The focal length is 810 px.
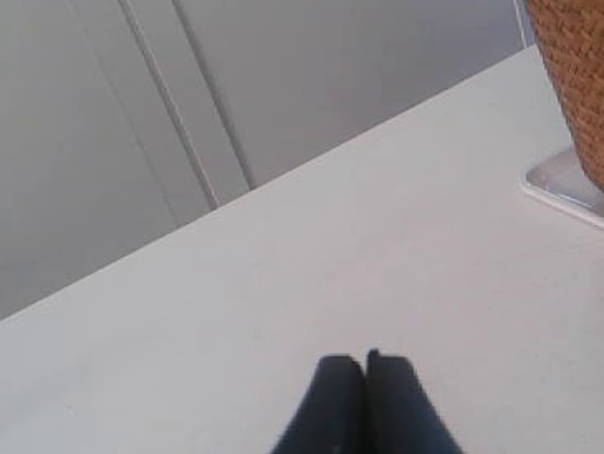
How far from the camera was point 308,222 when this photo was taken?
0.71 meters

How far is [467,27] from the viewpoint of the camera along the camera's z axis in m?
1.12

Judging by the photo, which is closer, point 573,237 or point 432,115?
point 573,237

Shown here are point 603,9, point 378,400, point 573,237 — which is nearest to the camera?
point 378,400

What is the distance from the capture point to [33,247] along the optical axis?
1.02 m

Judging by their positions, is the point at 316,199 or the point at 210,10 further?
the point at 210,10

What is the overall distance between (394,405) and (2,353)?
64.8 centimetres

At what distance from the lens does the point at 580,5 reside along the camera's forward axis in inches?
15.11

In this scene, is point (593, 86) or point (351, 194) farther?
point (351, 194)

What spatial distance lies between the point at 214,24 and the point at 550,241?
23.99 inches

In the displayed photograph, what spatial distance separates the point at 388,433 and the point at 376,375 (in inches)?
0.66

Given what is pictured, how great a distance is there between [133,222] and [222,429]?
62.6 cm

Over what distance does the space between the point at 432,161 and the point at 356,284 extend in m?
0.20

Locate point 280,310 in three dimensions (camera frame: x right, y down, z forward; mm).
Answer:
(-15, 59, 577)

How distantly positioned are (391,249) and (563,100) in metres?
0.18

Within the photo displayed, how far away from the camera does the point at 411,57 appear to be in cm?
111.4

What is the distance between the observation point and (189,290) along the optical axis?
668 mm

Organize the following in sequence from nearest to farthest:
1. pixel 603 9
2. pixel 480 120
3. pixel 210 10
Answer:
pixel 603 9 < pixel 480 120 < pixel 210 10

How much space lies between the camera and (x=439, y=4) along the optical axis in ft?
3.61

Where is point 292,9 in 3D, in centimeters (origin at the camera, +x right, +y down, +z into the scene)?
(-1.3, -27.8, 103.4)

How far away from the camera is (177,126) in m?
1.04

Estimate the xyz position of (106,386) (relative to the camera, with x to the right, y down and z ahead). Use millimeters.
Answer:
(-132, 108, 571)

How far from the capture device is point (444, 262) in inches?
21.80
